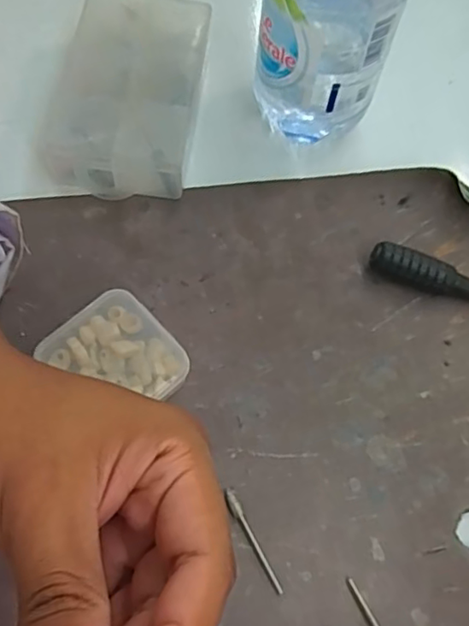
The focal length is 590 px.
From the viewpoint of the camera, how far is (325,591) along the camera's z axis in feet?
0.83

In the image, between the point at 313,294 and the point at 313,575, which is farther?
the point at 313,294

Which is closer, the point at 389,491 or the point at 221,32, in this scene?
the point at 389,491

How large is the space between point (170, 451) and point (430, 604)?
0.15m

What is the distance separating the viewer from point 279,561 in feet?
0.84

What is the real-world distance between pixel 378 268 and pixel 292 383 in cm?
7.4

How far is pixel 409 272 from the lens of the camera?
0.30m

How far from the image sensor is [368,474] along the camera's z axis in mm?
273

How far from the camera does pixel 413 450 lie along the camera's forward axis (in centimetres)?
27.8

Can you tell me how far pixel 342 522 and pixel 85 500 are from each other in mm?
141

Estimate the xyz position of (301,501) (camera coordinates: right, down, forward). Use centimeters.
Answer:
(3.0, 8.4, 26.6)

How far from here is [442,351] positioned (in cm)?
29.9

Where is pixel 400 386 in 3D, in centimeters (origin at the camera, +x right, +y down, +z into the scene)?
(8.0, 3.6, 29.0)

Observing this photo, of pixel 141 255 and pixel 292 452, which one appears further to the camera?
pixel 141 255

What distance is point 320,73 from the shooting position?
11.26 inches

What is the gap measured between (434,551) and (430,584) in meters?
0.01

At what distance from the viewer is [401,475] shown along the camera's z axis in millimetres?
273

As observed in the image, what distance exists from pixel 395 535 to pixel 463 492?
0.04m

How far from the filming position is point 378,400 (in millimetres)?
286

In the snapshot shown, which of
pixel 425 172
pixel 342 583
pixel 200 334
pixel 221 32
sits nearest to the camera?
pixel 342 583

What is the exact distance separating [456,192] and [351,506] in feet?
0.57

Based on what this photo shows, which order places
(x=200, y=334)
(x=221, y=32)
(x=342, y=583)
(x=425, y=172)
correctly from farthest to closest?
(x=221, y=32) → (x=425, y=172) → (x=200, y=334) → (x=342, y=583)

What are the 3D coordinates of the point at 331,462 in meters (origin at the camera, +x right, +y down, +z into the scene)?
(0.044, 0.069, 0.274)
